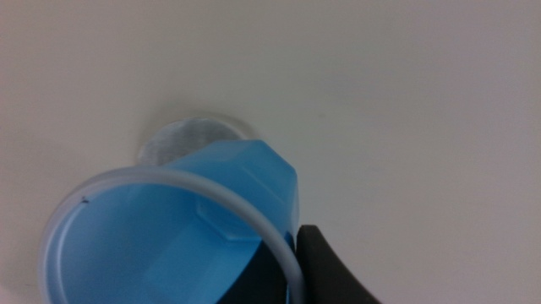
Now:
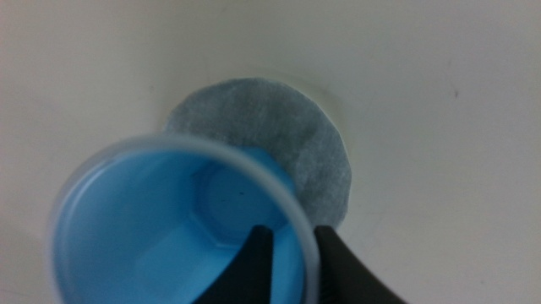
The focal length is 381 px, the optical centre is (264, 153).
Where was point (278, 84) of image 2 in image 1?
[210, 120]
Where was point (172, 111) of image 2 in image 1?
[145, 144]
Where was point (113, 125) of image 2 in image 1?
[107, 157]
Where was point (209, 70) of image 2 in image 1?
[167, 115]
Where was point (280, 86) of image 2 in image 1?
[211, 121]
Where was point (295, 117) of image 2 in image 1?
[222, 140]
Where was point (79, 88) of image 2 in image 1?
[84, 135]
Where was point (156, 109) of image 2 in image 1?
[135, 144]
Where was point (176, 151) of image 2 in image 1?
[148, 170]
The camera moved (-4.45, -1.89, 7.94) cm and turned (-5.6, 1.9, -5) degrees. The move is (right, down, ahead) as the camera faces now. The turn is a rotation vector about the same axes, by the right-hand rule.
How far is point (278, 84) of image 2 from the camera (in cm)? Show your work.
In image 1: (210, 120)
Lens distortion: small
Without the rotation = (210, 120) rotated by (5.6, -1.9, 5) degrees = (201, 77)
Shift in x = 201 - 278 = -77 px
Pixels from centre = 201 - 264 = -63 px
Depth = (focal length * move right - pixels from centre * move ahead) / shift = (381 * (-4.45) - (-63) * 7.94) / (-77) = (-1695.45 - (-500.22)) / (-77) = -1195.23 / (-77) = 15.5 cm
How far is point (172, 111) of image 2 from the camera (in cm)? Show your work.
In image 1: (145, 144)
Lens distortion: small
Without the rotation = (145, 144) rotated by (5.6, -1.9, 5) degrees = (133, 95)
Shift in x = 133 - 172 = -39 px
Pixels from centre = 133 - 264 = -131 px
Depth = (focal length * move right - pixels from centre * move ahead) / shift = (381 * (-4.45) - (-131) * 7.94) / (-39) = (-1695.45 - (-1040.14)) / (-39) = -655.31 / (-39) = 16.8 cm
